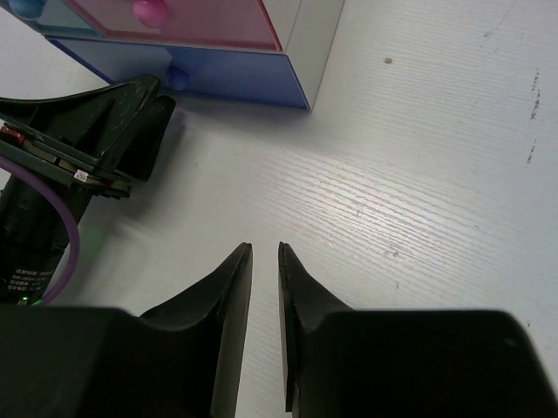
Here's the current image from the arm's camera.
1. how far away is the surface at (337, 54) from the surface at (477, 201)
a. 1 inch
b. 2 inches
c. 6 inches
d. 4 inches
c. 6 inches
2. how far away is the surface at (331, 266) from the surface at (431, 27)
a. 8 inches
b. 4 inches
a. 8 inches
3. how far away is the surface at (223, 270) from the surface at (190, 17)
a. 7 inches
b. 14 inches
a. 7 inches
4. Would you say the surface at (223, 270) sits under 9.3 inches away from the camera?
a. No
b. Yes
b. Yes
